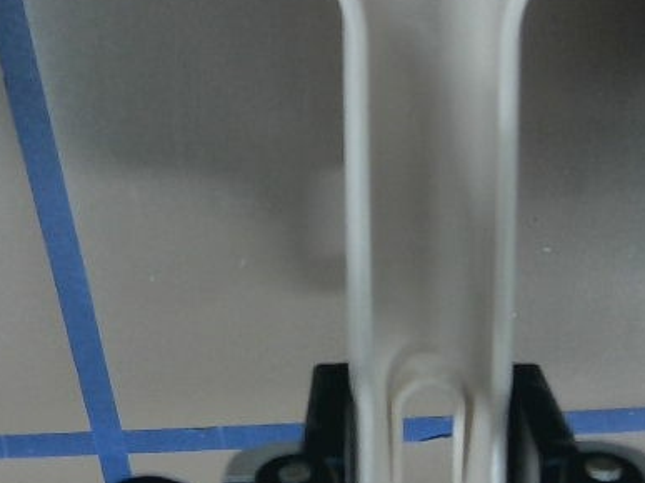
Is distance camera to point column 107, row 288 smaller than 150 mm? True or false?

false

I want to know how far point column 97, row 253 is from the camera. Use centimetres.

It's roughly 22.8 cm from the lens.

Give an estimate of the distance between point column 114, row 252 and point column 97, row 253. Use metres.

About 0.005 m.

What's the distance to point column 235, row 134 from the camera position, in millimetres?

Point column 235, row 134 sits about 210 mm away.

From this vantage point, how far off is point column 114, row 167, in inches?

Somewhere near 8.5 in.

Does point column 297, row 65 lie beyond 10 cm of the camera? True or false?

true

